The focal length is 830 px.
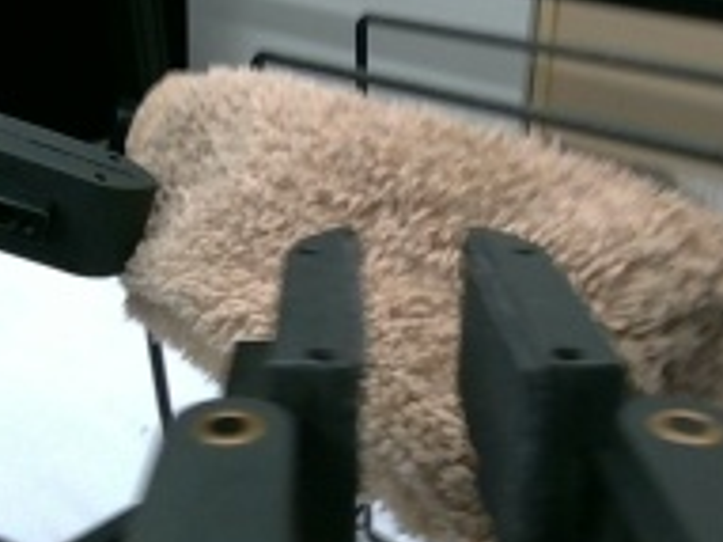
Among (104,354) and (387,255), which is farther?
(104,354)

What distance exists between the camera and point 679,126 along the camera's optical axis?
4.540 feet

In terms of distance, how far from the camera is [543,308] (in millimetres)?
85

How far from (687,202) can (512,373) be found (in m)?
0.069

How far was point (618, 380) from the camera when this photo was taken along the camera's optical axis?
0.075m

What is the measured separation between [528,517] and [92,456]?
0.429 metres

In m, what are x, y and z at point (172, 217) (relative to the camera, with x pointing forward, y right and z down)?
(0.174, -0.040, -0.011)

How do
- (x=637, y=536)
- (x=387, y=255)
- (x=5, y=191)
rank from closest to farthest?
(x=637, y=536), (x=387, y=255), (x=5, y=191)

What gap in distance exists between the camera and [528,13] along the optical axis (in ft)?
4.616

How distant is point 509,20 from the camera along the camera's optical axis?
1433 millimetres

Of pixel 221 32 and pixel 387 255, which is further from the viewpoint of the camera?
pixel 221 32

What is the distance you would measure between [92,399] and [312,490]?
0.463 m

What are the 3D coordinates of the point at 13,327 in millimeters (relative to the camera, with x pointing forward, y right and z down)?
(570, -244, 40)

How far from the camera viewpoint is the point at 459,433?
0.371ft

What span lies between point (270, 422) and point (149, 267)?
0.111 meters

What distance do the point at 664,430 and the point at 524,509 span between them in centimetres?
1.7

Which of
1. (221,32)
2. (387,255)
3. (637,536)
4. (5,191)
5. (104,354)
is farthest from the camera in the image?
(221,32)

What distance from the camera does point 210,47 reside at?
75.65 inches

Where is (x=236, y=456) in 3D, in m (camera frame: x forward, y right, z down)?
(0.064, -0.010, 0.014)

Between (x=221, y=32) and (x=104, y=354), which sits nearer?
(x=104, y=354)

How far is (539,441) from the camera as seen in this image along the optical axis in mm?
77

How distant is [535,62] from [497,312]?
56.69 inches

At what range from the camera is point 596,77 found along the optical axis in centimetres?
143.5
